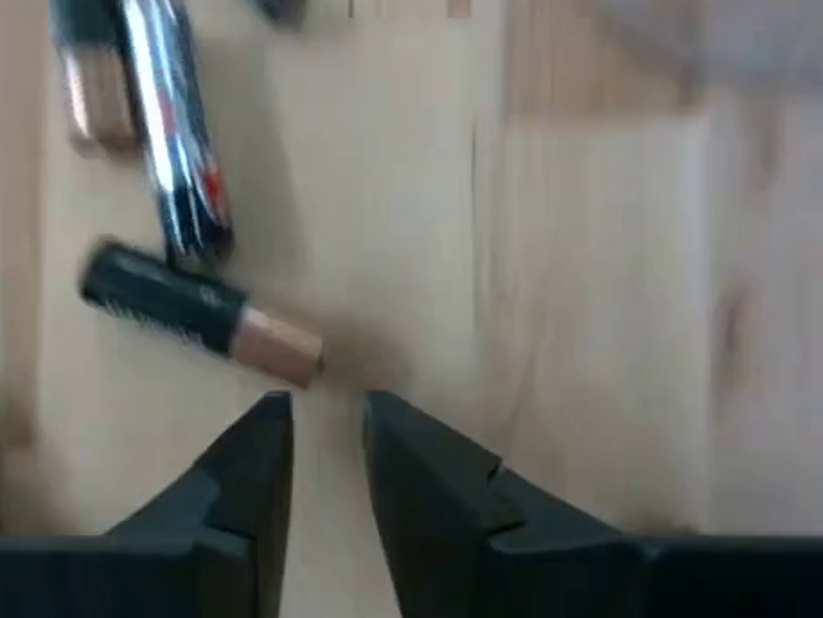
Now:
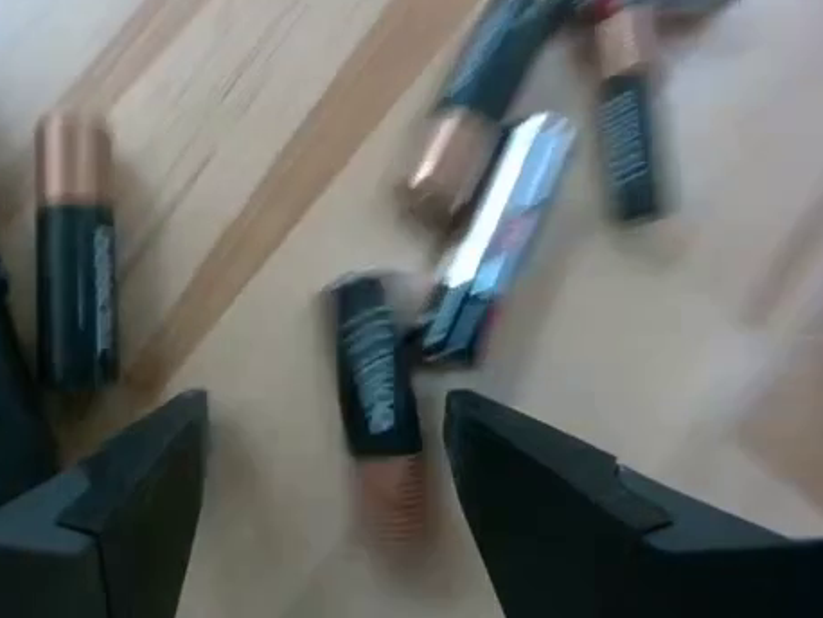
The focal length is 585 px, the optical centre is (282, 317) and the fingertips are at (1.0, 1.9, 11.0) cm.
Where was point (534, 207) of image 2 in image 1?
[175, 77]
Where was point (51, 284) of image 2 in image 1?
out of view
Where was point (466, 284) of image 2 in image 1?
[174, 179]
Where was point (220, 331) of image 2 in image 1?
[46, 357]
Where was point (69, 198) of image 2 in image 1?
out of view
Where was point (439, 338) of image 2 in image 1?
[183, 235]
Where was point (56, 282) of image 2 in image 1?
out of view
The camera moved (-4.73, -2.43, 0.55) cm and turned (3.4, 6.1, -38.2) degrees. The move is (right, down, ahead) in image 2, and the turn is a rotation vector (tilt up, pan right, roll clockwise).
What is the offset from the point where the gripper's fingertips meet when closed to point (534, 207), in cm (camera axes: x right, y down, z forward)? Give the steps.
In image 1: (175, 77)
Lens distortion: small
Without the rotation = (175, 77) rotated by (-3.4, -6.1, 38.2) degrees = (277, 78)
Shift in x = 277 − 534 = -257 px
Pixels from centre = 277 − 282 = -5 px
Depth = (focal length × move right − pixels from centre × move ahead) ÷ shift = (585 × (-4.73) − (-5) × 0.55) ÷ (-257) = (-2767.05 − (-2.75)) ÷ (-257) = -2764.3 ÷ (-257) = 10.8 cm
Right of the camera = (x − centre x) × depth ÷ focal length = (534 − 282) × 10.8 ÷ 585 = 4.7 cm
Down from the camera = (y − centre y) × depth ÷ focal length = (207 − 317) × 10.8 ÷ 585 = -2.0 cm
From the fingertips = (right, down, depth) − fingertips = (4.7, -2.0, 10.8) − (1.0, 1.9, 11.0) = (3.7, -3.9, -0.2) cm
Would the fingertips close on that exact spot? no
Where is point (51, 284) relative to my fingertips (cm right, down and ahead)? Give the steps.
In image 1: out of view, so can't triangulate
Depth ≈ 9.8 cm
Right of the camera = (x − centre x) × depth ÷ focal length = (51 − 282) × 9.8 ÷ 585 = -3.9 cm
Down from the camera = (y − centre y) × depth ÷ focal length = (284 − 317) × 9.8 ÷ 585 = -0.6 cm
From the fingertips = (right, down, depth) − fingertips = (-3.9, -0.6, 9.8) − (1.0, 1.9, 11.0) = (-4.9, -2.5, -1.2) cm
Would the fingertips close on that exact spot? no
